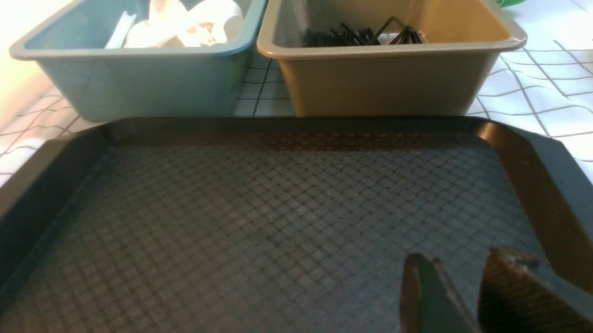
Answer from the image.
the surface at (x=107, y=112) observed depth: 45.0 cm.
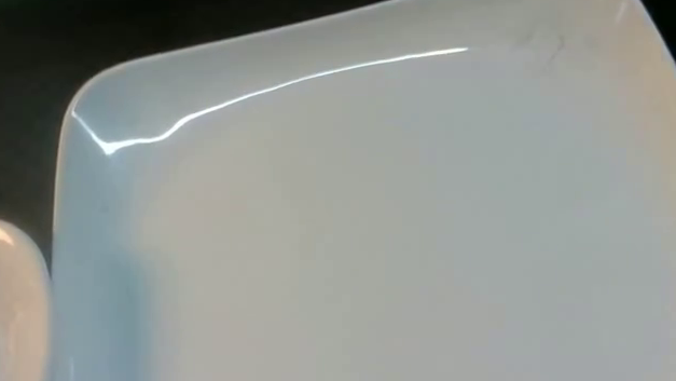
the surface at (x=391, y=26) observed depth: 42.7 cm.
